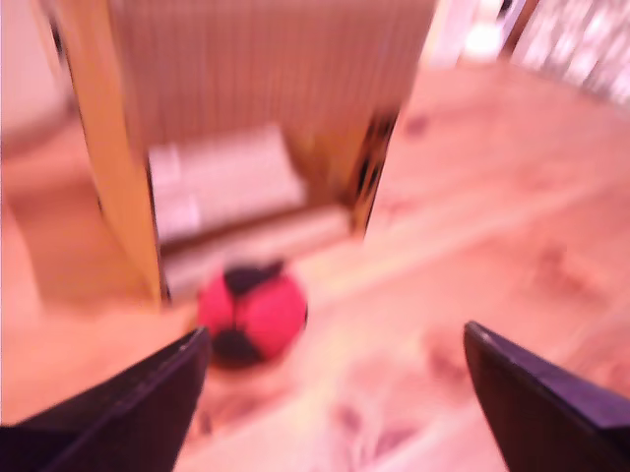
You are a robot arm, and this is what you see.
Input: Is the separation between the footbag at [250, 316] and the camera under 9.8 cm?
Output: no
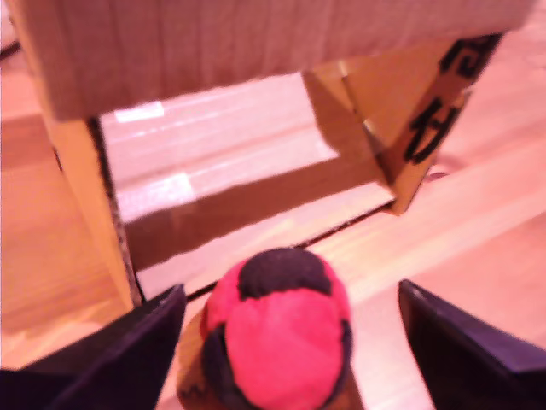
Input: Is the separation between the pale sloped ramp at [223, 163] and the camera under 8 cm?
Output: no
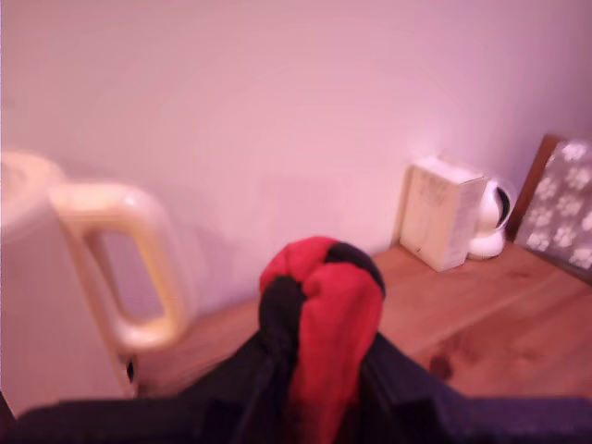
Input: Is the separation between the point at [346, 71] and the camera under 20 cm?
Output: no
